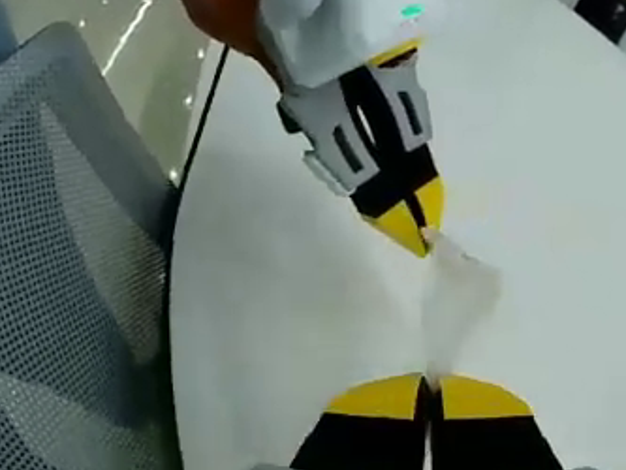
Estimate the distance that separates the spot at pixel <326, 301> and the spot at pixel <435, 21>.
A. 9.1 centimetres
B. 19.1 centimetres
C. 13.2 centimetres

B

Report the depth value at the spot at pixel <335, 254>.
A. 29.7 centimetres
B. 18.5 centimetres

A

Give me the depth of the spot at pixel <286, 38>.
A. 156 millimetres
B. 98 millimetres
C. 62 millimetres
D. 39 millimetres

A

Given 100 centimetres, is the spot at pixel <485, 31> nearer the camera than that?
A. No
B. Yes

B

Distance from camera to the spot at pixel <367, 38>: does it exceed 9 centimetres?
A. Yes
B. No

A

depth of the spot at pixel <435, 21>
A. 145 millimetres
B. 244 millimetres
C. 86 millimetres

A

